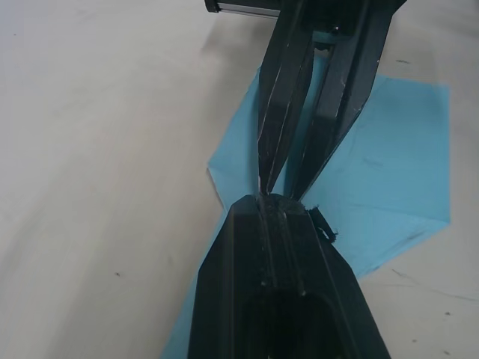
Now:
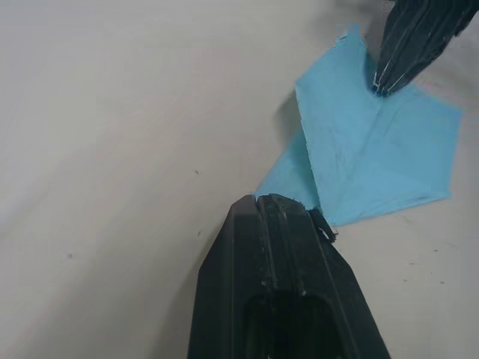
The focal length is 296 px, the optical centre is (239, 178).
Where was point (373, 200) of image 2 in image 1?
hidden
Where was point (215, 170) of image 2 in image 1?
[141, 254]
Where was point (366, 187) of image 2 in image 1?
hidden
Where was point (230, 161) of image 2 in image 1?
[157, 238]
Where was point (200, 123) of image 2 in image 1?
[120, 192]
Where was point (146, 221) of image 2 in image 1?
[63, 344]
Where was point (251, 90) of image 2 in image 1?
[176, 133]
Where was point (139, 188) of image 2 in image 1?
[54, 301]
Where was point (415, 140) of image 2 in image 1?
[379, 154]
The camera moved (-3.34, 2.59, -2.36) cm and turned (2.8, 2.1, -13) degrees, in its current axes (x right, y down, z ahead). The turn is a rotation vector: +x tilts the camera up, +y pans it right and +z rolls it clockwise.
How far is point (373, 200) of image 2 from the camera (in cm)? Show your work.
Same point in image 1: hidden, so can't triangulate
Depth by eye ≈ 11.3 cm
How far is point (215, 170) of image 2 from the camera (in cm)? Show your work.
Same point in image 1: (141, 254)
Lens distortion: small
Without the rotation = (141, 254) rotated by (-2.8, -2.1, 13) degrees = (111, 245)
Shift in x = 111 − 215 = -104 px
Pixels from centre = 111 − 239 = -128 px
Depth = (focal length × move right − pixels from centre × move ahead) ÷ shift = (296 × (-3.34) − (-128) × (-2.36)) ÷ (-104) = (-988.64 − 302.08) ÷ (-104) = -1290.72 ÷ (-104) = 12.4 cm
